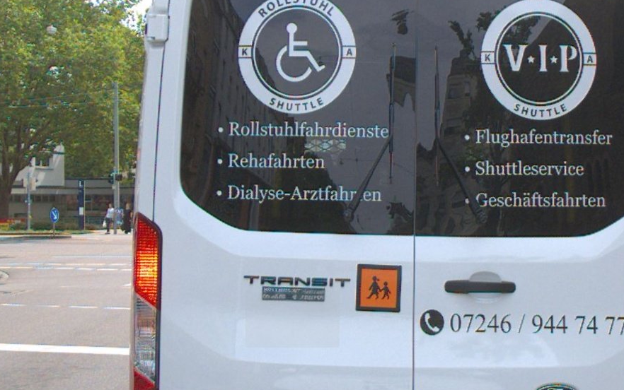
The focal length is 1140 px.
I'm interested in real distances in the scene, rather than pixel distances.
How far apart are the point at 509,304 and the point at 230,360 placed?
3.06 feet

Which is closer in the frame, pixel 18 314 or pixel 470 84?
pixel 470 84

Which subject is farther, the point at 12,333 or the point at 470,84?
the point at 12,333

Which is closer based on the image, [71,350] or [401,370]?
[401,370]

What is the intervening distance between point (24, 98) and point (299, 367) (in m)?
74.2

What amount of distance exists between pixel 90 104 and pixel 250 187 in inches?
2888

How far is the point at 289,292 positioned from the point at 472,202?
67 centimetres

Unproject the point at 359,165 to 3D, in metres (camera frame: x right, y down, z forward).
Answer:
(0.16, -0.09, 3.78)

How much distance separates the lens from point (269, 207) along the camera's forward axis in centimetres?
384

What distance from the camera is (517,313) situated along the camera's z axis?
12.3 feet

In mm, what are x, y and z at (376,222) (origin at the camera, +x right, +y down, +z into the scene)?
(214, 85, 3774)

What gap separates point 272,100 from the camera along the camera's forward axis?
374 centimetres

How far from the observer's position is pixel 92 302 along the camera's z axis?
62.5ft

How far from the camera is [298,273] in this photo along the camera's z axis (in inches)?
149

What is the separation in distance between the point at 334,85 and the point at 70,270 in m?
26.1

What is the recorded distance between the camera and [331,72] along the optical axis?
3918 mm

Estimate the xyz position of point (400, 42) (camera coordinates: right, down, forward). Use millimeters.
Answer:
(295, -484, 3787)

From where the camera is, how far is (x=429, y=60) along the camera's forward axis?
3746 millimetres

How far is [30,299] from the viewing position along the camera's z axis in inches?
785

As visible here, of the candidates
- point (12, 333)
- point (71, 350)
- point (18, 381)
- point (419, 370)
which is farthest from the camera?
point (12, 333)

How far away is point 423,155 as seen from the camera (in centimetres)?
370

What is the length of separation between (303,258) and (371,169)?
0.37 meters

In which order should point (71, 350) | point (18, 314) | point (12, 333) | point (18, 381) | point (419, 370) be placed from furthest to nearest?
point (18, 314) → point (12, 333) → point (71, 350) → point (18, 381) → point (419, 370)
